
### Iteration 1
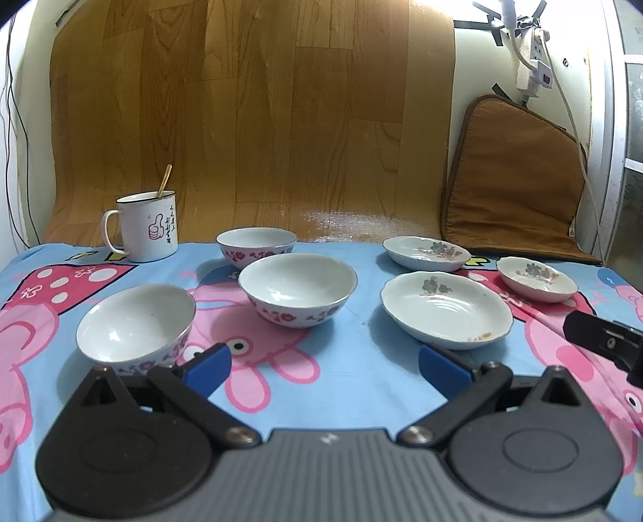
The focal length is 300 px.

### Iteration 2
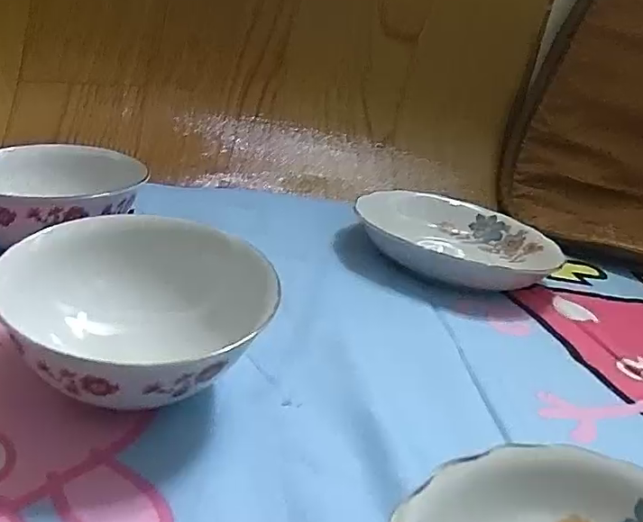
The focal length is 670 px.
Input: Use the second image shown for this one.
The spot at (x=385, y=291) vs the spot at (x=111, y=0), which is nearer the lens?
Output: spot at (x=385, y=291)
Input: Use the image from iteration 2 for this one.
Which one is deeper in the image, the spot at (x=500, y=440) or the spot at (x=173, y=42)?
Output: spot at (x=173, y=42)
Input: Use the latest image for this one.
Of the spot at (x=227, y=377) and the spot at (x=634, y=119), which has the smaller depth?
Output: spot at (x=227, y=377)
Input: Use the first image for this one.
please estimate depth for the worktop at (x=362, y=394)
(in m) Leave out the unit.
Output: 0.174
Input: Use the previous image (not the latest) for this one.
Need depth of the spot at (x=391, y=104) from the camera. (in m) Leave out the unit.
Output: 0.414
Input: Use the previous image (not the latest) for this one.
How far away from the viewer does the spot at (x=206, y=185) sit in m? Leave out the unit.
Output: 0.447
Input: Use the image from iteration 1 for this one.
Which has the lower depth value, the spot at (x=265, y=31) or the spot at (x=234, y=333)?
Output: spot at (x=234, y=333)
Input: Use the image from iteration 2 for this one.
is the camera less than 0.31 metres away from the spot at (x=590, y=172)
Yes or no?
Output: no
